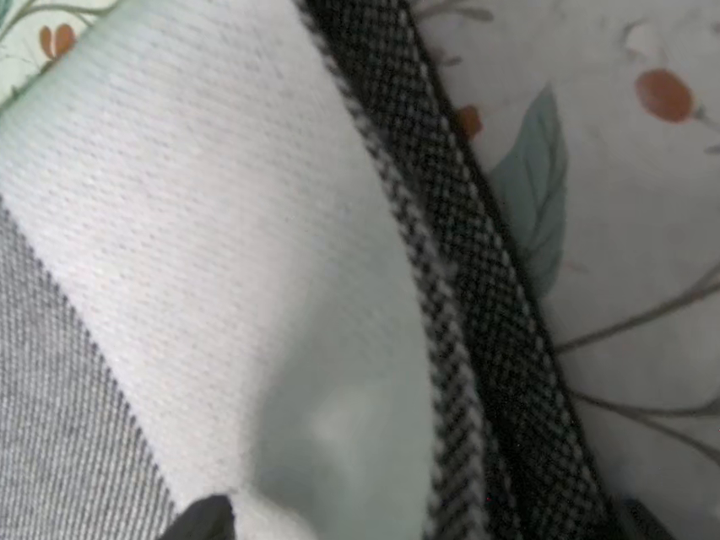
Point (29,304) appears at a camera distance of 13.0 centimetres.
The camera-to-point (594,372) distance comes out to 9.7 centimetres.
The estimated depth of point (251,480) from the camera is 11.4 centimetres.
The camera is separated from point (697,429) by 9.0 centimetres.
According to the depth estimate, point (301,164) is 8.8 centimetres from the camera.
